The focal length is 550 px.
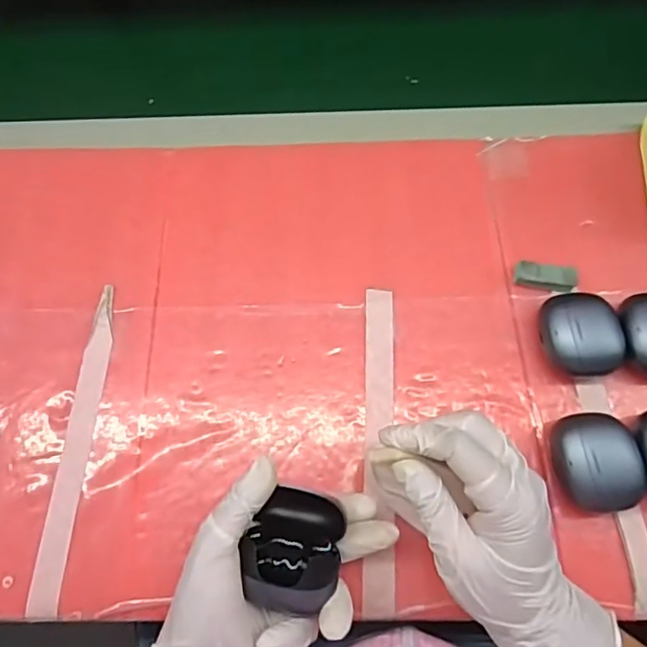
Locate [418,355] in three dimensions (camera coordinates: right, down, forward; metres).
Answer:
(0.067, 0.020, 0.399)

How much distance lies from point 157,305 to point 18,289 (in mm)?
113

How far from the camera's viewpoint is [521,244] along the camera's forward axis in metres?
0.429

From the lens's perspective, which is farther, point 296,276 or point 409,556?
point 296,276

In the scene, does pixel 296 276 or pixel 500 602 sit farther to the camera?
pixel 296 276

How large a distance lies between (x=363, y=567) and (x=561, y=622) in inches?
4.34

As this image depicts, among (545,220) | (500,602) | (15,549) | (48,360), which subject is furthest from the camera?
(545,220)

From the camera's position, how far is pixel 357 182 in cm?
44.3

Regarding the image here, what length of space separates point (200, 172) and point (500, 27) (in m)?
0.669

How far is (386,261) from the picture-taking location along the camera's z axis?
1.391 feet

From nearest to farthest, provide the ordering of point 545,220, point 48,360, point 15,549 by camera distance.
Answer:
point 15,549, point 48,360, point 545,220

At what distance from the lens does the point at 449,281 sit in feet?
1.371

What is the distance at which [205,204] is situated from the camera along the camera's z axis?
0.434m

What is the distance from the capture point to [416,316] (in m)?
0.407

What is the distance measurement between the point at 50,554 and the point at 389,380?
0.248 m

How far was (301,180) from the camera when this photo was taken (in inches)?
17.41

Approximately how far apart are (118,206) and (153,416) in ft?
0.579

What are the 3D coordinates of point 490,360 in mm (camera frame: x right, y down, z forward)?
(116, 24, 398)

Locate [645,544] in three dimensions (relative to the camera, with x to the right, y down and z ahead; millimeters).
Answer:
(197, 134, 366)

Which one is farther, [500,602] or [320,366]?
[320,366]

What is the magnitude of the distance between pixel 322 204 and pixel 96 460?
0.828ft

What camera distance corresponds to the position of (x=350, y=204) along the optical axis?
1.434ft

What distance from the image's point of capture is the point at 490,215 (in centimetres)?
43.5
